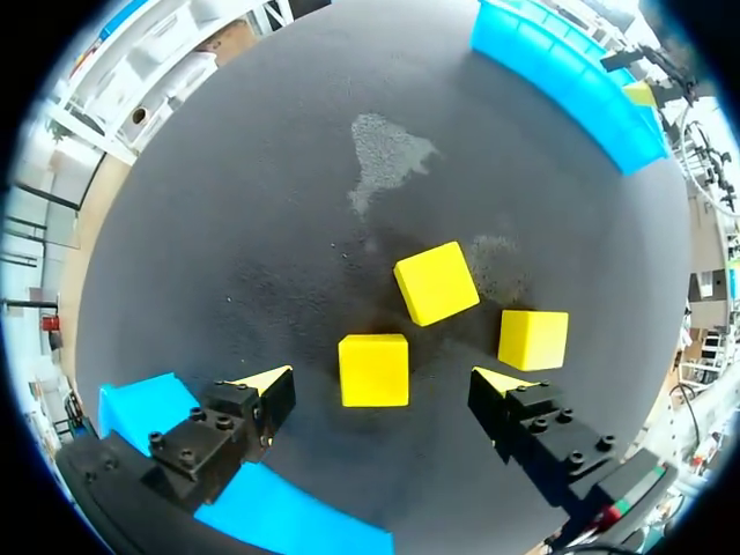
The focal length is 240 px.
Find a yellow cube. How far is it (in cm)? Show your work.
Location: (435, 280)
Endpoints: (424, 253), (448, 316)
Size in pixels = √((448 − 424)² + (316 − 253)²) = 67 px
Real size ≈ 2.9 cm
Depth = focal length × real size / size in pixels = 240 × 2.9 / 67 = 10.4 cm
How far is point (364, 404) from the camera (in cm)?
9.9
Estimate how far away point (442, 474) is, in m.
0.124
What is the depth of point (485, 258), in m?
0.133
